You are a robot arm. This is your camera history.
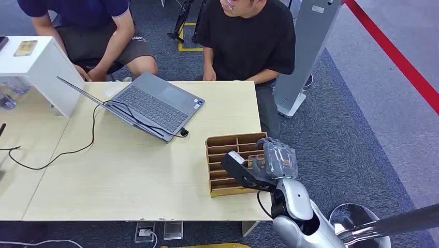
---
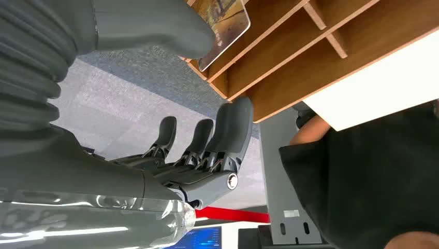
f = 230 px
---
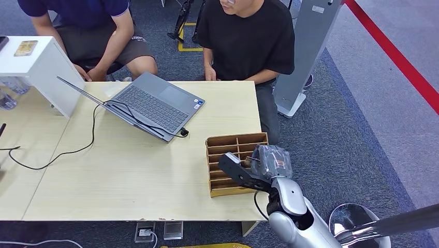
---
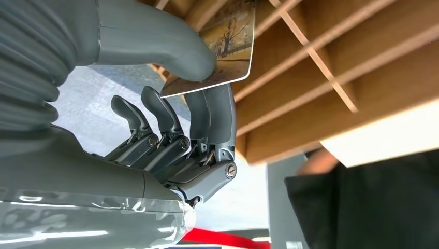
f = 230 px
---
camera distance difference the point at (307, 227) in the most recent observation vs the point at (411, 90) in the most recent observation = 456 millimetres
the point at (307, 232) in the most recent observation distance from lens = 578 millimetres
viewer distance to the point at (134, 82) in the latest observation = 1213 millimetres
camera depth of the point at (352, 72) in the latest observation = 127 millimetres
